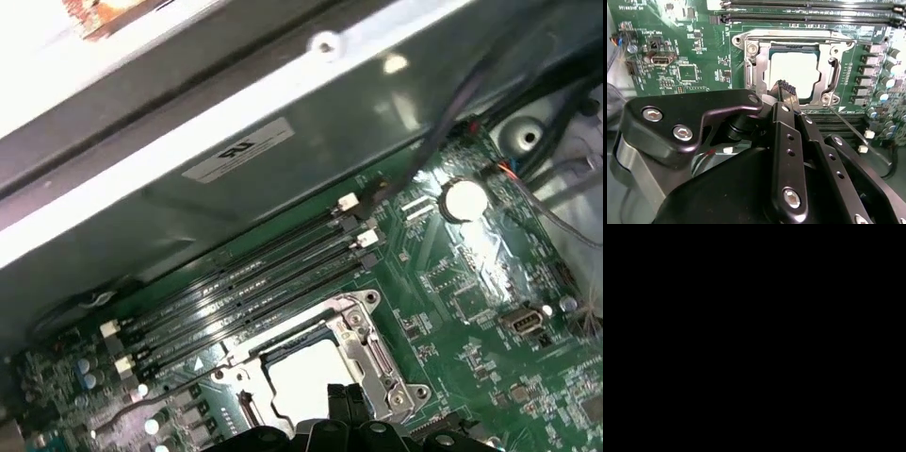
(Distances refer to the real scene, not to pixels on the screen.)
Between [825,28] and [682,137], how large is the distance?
147mm

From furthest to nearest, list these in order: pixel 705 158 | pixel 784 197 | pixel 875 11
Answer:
pixel 705 158 > pixel 875 11 > pixel 784 197

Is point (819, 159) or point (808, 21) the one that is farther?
point (808, 21)

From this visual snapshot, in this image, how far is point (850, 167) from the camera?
105 mm

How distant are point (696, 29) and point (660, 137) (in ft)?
0.420

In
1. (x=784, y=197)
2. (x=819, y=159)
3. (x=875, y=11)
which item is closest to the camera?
(x=784, y=197)

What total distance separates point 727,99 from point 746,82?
0.295ft

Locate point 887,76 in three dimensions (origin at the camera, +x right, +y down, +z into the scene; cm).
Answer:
(12.3, -3.3, 19.4)

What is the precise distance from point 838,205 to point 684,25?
0.540 feet

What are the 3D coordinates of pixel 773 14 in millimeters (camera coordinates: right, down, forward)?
(14, -75, 162)

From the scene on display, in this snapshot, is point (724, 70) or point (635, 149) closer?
point (635, 149)

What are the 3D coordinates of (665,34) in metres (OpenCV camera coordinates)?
(-0.073, -0.063, 0.173)

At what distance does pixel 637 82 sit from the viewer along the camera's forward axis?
0.644ft

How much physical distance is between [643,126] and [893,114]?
235mm

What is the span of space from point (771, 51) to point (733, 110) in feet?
0.300

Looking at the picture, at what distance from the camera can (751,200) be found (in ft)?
0.218

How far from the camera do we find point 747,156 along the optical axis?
83 mm

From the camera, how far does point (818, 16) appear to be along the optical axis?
16.4 cm

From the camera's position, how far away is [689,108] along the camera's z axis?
0.086m

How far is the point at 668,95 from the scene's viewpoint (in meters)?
0.085

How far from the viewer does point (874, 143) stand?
0.792 ft

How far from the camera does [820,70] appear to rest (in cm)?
18.1

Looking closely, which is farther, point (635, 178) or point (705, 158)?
point (705, 158)
